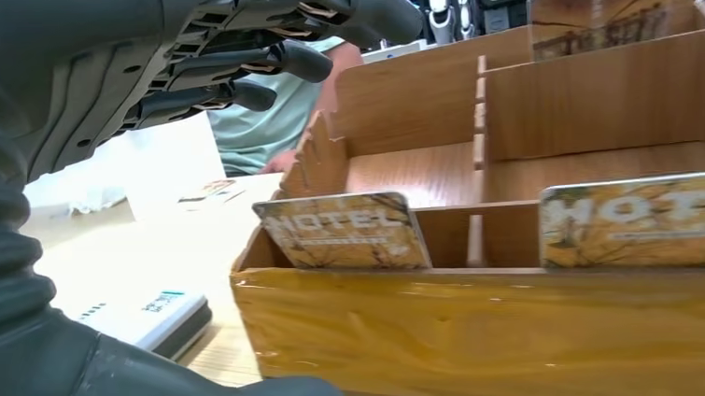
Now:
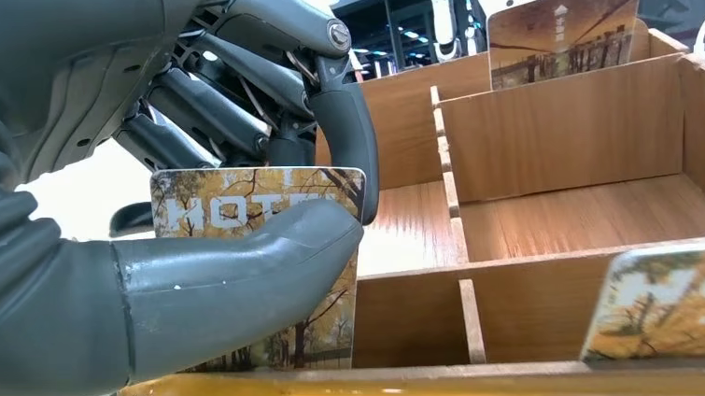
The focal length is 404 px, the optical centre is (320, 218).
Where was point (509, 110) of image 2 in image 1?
[546, 80]
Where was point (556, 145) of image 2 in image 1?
[587, 112]
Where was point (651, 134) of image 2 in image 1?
[677, 103]
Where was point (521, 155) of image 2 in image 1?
[555, 122]
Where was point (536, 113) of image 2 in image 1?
[571, 83]
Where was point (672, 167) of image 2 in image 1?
[696, 134]
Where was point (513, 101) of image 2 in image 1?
[550, 71]
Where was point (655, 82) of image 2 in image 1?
[685, 54]
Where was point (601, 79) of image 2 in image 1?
[636, 52]
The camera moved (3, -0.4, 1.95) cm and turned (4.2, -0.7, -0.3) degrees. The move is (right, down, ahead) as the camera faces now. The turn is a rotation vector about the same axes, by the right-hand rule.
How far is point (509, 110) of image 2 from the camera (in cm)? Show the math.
In image 1: (546, 80)
Lens distortion: small
Without the rotation = (546, 80) rotated by (-4.2, 0.7, 0.3) degrees = (548, 113)
Disparity in x = 548 − 509 = 39 px
Pixels from centre = 548 − 320 = 228 px
Depth = (focal length × move right − pixels from centre × move ahead) ÷ disparity = (404 × 3 − 228 × 1.95) ÷ 39 = (1212 − 444.6) ÷ 39 = 767.4 ÷ 39 = 19.7 cm
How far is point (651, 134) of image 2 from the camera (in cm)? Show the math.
In image 1: (677, 103)
Lens distortion: small
Without the rotation = (677, 103) rotated by (-4.2, 0.7, 0.3) degrees = (680, 135)
Disparity in x = 680 − 651 = 29 px
Pixels from centre = 680 − 320 = 360 px
Depth = (focal length × move right − pixels from centre × move ahead) ÷ disparity = (404 × 3 − 360 × 1.95) ÷ 29 = (1212 − 702) ÷ 29 = 510 ÷ 29 = 17.6 cm
